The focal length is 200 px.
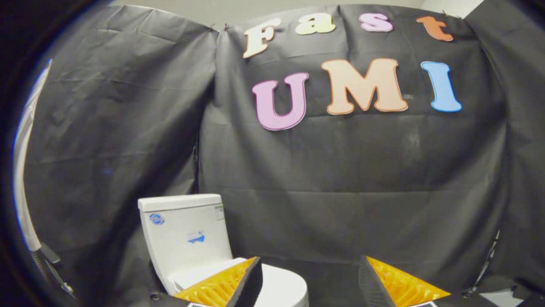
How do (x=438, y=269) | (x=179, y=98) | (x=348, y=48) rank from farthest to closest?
1. (x=179, y=98)
2. (x=348, y=48)
3. (x=438, y=269)

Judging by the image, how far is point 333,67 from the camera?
0.81 meters

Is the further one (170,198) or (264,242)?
(264,242)

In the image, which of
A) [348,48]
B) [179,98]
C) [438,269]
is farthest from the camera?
[179,98]

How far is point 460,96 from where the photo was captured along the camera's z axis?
54.7 cm

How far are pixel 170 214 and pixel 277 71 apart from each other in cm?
87.6

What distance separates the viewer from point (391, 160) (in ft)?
2.25

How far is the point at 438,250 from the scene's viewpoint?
512 mm

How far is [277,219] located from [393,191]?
20.75 inches

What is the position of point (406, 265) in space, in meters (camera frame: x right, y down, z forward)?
(0.530, 0.514, 0.569)

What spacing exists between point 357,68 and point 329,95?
0.640ft

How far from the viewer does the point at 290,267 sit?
2.659 ft

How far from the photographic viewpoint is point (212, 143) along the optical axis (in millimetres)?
1071

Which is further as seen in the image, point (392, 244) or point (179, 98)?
point (179, 98)

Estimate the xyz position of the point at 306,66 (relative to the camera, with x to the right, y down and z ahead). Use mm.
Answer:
(136, -489, 890)

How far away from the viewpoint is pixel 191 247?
2.091 feet

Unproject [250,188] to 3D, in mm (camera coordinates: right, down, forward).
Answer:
(-111, 189, 975)

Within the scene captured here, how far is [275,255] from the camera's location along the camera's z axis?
33.59 inches

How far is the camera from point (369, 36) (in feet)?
2.49

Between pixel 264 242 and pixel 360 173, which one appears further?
pixel 264 242

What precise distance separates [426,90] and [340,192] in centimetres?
62.6

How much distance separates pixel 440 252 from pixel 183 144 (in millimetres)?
1346

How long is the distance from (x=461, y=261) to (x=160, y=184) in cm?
143.2
